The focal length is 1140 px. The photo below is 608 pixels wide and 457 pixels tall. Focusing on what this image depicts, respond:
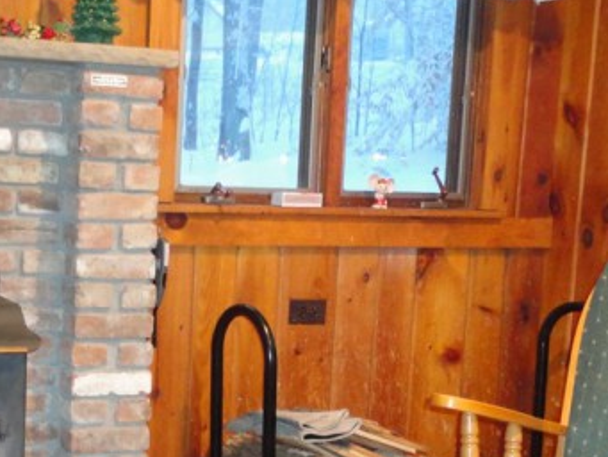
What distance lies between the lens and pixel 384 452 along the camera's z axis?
10.3 feet

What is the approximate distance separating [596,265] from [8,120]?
79.5 inches

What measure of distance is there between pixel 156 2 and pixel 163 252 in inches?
29.2

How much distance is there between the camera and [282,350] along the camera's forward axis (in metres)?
3.54

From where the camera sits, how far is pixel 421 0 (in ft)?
12.4

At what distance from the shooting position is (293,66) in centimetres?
356

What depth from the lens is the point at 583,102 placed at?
13.0 feet

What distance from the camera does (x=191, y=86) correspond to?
339 cm

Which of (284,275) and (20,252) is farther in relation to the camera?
(284,275)

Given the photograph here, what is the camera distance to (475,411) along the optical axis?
94.1 inches

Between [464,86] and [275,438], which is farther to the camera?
[464,86]

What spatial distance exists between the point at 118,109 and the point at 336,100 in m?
0.89

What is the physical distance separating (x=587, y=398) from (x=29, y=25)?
1.59 metres

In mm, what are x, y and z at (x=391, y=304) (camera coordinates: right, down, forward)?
(273, 246, 3725)

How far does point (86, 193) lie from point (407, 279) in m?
1.28

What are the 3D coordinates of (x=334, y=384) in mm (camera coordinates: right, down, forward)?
(93, 497, 3647)

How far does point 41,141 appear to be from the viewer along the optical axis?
9.49ft

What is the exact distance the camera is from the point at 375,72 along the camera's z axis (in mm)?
3693

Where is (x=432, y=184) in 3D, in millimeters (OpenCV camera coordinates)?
(409, -138, 3840)

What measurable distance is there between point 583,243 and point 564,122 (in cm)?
41

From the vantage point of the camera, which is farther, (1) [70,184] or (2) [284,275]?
(2) [284,275]
